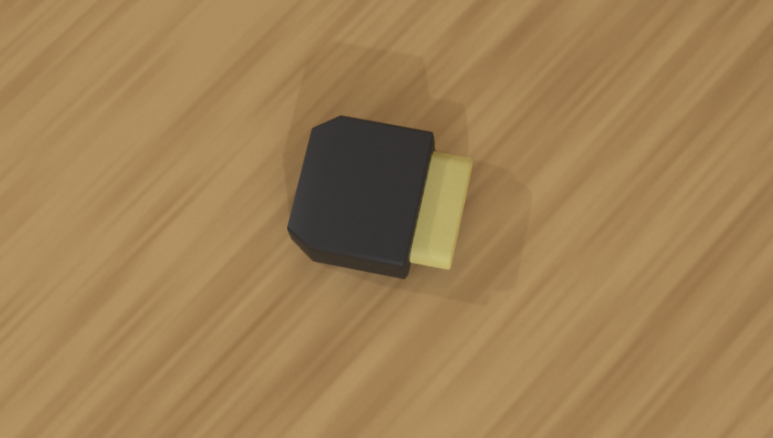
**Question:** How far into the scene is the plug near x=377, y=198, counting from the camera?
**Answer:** 12 inches

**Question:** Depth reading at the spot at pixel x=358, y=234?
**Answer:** 12 inches

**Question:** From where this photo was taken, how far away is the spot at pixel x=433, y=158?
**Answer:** 12 inches

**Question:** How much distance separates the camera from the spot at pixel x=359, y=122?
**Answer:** 12 inches

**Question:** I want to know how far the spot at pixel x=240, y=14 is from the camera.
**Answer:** 13 inches

